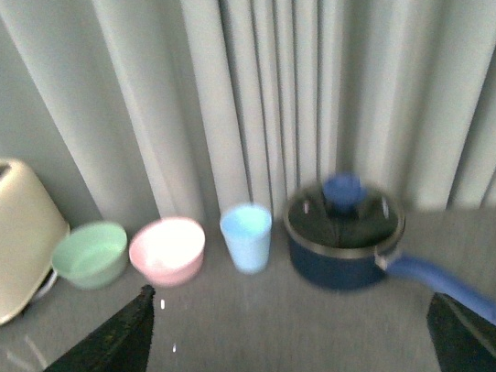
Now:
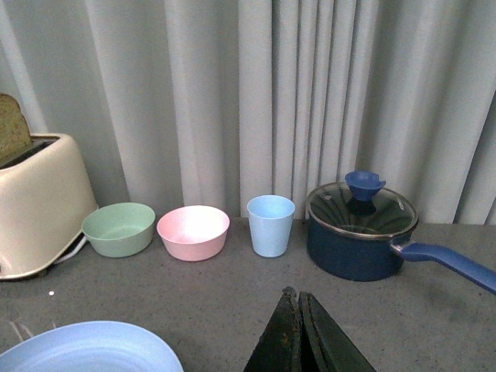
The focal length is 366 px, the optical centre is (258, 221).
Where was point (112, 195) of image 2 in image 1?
[83, 210]
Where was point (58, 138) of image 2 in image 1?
[9, 168]
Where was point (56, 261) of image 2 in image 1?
[30, 300]
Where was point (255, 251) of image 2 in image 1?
[236, 267]
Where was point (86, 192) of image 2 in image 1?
[52, 218]
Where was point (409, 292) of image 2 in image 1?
[398, 302]
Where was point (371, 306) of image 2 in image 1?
[357, 323]
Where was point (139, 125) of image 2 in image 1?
[95, 141]
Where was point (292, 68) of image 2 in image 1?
[252, 66]
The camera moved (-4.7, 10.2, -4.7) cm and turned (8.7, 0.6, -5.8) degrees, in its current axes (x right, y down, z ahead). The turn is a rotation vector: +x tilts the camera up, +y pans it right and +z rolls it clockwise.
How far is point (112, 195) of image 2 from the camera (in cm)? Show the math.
In image 1: (83, 210)
Lens distortion: small
Corrected for the turn = (83, 210) rotated by (-8.7, -0.6, 5.8) degrees = (77, 248)
Disparity in y = 248 - 195 = 53 px
Pixels from centre = 248 - 221 = 27 px
Depth = (focal length * move down - pixels from centre * move ahead) / disparity = (366 * 10.2 - 27 * (-4.7)) / 53 = (3733.2 - (-126.9)) / 53 = 3860.1 / 53 = 72.8 cm
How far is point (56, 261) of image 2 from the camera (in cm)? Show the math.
In image 1: (30, 300)
Lens distortion: small
Corrected for the turn = (30, 300) rotated by (-8.7, -0.6, 5.8) degrees = (5, 336)
Disparity in y = 336 - 261 = 75 px
Pixels from centre = 336 - 221 = 115 px
Depth = (focal length * move down - pixels from centre * move ahead) / disparity = (366 * 10.2 - 115 * (-4.7)) / 75 = (3733.2 - (-540.5)) / 75 = 4273.7 / 75 = 57.0 cm
